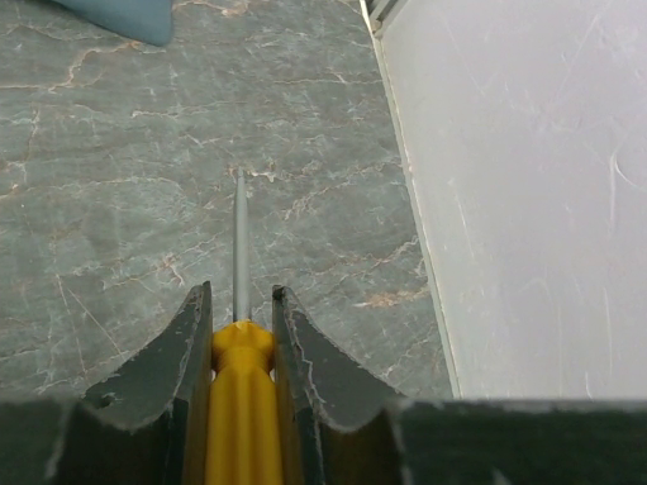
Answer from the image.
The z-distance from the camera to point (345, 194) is 43.8 centimetres.
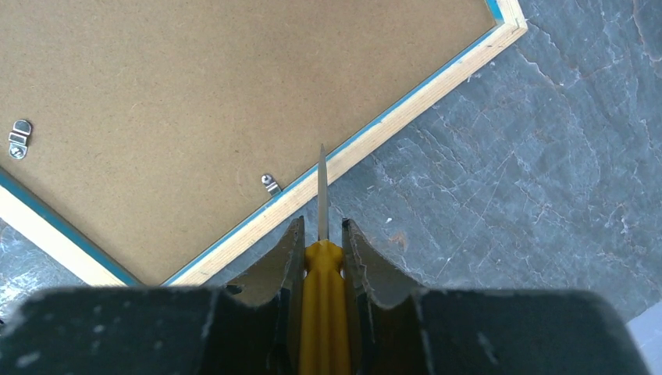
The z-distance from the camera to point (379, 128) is 22.6 centimetres.
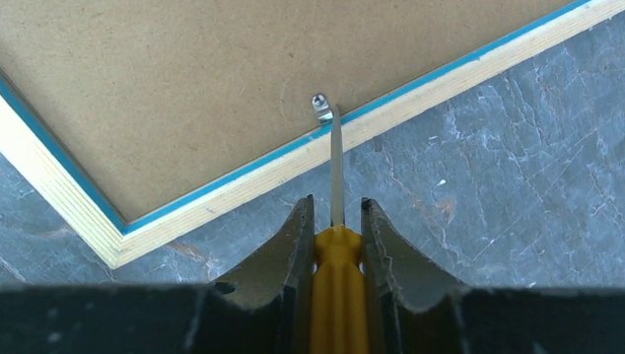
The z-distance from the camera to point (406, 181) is 26.0 centimetres.
